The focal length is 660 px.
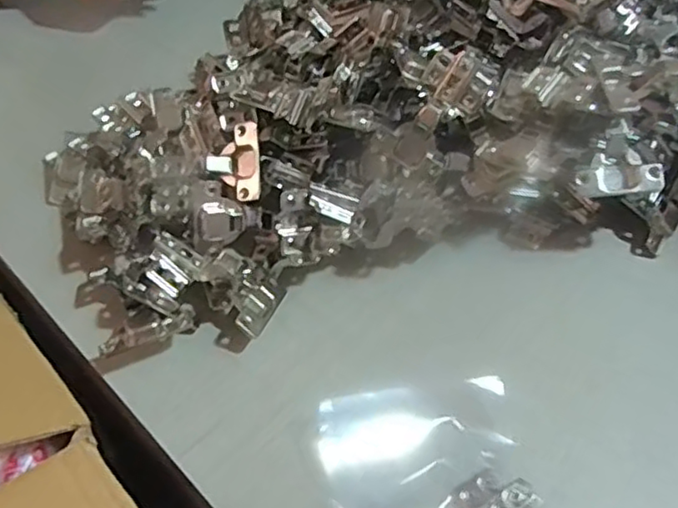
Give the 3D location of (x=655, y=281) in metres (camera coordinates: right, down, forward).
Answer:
(0.244, 0.021, 0.506)

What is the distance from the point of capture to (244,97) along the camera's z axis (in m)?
0.521

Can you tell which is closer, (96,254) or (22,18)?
(96,254)

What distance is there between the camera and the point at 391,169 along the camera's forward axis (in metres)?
0.504

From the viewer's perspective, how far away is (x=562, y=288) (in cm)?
49.8

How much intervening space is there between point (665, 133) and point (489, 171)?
0.139 meters

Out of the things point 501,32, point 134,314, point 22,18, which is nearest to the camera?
point 134,314

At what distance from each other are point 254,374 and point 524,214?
242 mm

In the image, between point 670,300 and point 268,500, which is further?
point 670,300

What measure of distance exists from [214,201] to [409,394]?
0.188 metres

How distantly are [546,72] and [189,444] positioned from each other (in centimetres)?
35.8

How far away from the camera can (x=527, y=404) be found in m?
0.432

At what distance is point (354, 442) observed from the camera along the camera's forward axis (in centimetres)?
39.3

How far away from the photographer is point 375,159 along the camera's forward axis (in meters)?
0.506

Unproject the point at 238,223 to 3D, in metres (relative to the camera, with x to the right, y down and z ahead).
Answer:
(-0.072, -0.022, 0.471)

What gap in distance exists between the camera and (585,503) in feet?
1.282

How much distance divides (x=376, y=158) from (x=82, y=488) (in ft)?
0.978

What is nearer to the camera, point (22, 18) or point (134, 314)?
point (134, 314)

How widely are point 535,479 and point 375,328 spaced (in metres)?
0.142

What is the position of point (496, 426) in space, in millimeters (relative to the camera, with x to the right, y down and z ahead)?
(99, 108, 415)

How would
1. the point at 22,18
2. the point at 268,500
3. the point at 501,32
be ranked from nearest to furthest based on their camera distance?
the point at 268,500 → the point at 501,32 → the point at 22,18

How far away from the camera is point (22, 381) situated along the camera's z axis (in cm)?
57.9

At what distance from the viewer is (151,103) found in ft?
1.789
